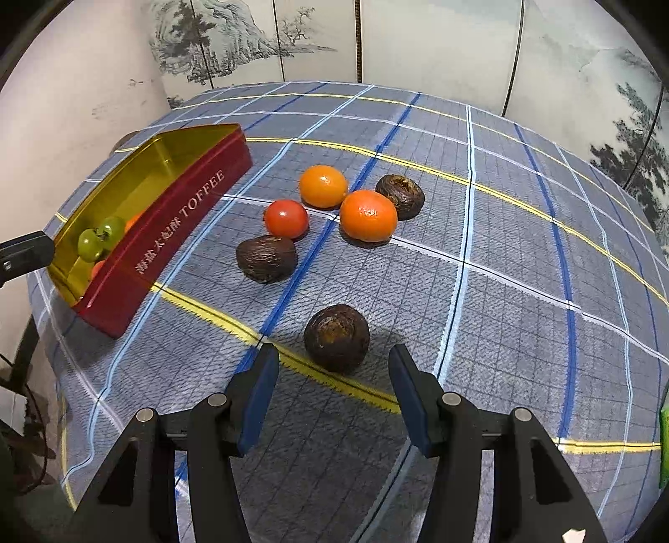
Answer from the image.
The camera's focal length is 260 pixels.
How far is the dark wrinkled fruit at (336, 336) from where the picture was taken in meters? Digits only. 0.121
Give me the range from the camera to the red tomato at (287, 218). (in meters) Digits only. 0.169
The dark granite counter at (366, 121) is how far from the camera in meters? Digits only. Not in the image.
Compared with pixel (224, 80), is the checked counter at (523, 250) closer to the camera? Yep.
